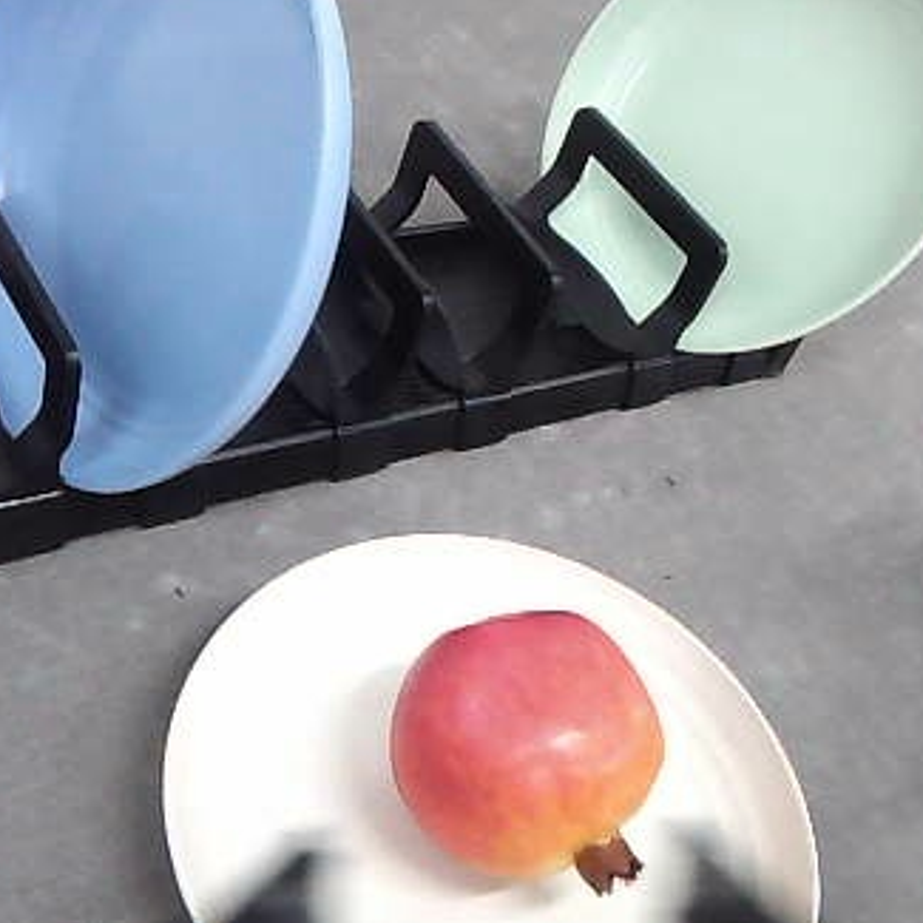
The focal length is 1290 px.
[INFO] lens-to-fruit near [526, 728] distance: 35 centimeters
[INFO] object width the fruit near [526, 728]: 8 centimeters
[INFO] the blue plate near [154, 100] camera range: 42 centimeters
